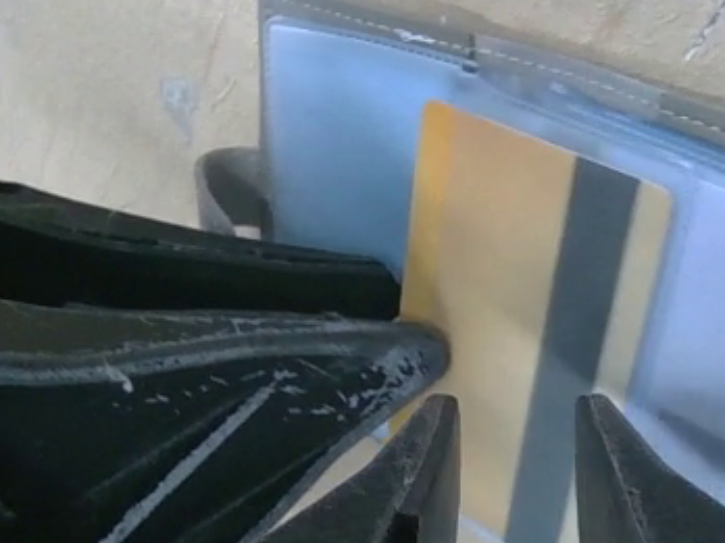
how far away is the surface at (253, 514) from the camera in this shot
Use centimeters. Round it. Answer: 17 centimeters from the camera.
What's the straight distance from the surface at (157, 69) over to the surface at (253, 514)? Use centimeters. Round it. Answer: About 13 centimeters.
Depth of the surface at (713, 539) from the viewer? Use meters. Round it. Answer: 0.08 meters.
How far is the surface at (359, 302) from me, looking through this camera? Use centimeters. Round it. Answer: It's roughly 19 centimeters from the lens.
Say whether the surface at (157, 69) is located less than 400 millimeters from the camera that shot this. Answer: yes
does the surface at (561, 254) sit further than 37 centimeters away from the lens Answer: no
